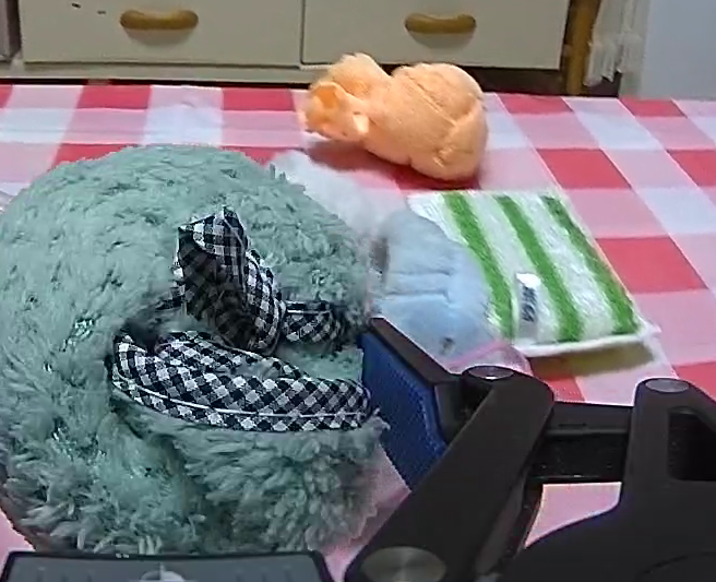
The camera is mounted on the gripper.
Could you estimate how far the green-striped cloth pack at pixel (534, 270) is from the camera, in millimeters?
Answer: The green-striped cloth pack at pixel (534, 270) sits about 364 mm away.
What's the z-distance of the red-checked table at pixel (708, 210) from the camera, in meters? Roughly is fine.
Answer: Around 0.47 m.
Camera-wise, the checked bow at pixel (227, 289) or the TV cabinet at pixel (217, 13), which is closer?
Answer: The closer one is the checked bow.
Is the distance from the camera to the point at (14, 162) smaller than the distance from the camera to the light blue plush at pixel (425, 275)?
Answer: no
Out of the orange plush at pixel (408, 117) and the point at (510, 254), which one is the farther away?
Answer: Looks like the orange plush at pixel (408, 117).
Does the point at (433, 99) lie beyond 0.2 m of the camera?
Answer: yes
